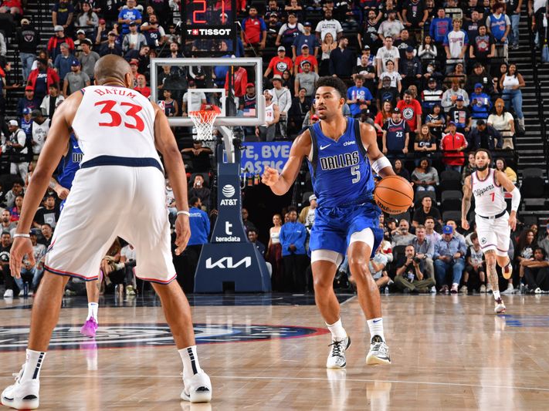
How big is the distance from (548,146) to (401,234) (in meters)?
5.09

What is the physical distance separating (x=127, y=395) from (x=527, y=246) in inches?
506

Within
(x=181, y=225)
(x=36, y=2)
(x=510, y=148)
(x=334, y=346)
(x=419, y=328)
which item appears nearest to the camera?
(x=181, y=225)

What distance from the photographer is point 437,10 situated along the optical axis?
74.5 feet

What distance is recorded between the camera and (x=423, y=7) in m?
22.1

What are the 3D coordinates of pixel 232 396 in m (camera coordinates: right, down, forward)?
(-0.24, 1.07, 4.71)

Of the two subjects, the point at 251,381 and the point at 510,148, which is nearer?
the point at 251,381

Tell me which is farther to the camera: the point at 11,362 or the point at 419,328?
the point at 419,328

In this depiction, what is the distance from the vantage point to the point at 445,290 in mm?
16182

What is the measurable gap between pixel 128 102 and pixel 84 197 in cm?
62

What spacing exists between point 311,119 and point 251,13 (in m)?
5.02

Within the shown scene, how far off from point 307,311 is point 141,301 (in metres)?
3.58

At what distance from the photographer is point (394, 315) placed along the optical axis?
10562 millimetres

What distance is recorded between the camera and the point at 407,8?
2223cm

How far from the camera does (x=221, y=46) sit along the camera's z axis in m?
15.4

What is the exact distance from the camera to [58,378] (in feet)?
18.0

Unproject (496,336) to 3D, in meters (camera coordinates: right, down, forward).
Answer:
(2.09, 1.24, 7.95)

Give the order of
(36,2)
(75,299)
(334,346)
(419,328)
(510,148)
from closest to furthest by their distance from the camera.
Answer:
(334,346)
(419,328)
(75,299)
(510,148)
(36,2)

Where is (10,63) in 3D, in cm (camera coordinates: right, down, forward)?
(-737, -397, 2368)

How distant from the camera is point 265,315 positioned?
10.9m

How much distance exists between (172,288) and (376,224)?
234cm

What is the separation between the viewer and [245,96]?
54.6ft

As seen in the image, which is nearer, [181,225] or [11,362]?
[181,225]
